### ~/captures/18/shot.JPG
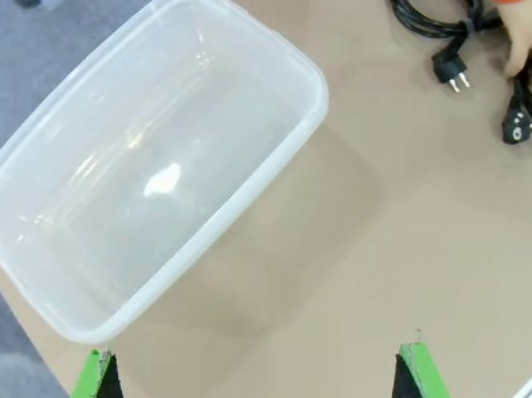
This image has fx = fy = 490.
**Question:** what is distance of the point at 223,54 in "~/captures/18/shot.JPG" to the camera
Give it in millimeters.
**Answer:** roughly 534 mm

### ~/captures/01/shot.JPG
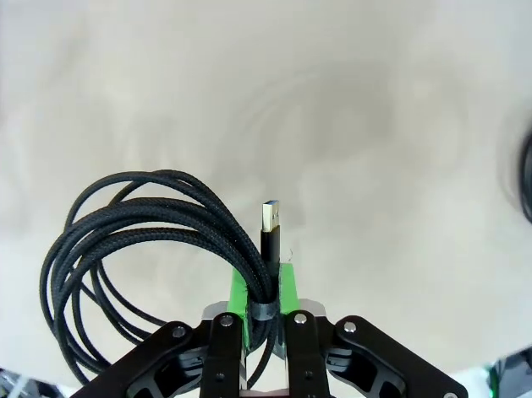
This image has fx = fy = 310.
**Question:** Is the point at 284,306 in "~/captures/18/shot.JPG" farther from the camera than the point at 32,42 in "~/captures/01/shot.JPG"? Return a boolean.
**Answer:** true

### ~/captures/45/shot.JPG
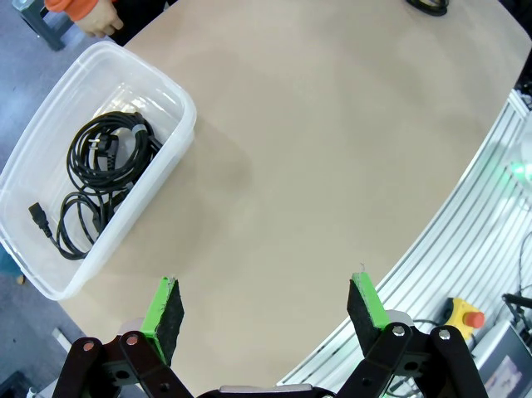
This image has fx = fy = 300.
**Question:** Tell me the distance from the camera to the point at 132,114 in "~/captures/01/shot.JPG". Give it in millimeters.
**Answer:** roughly 208 mm

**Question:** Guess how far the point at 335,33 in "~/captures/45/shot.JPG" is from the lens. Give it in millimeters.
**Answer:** roughly 462 mm

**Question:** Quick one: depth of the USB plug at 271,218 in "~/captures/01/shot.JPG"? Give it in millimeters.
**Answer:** roughly 130 mm

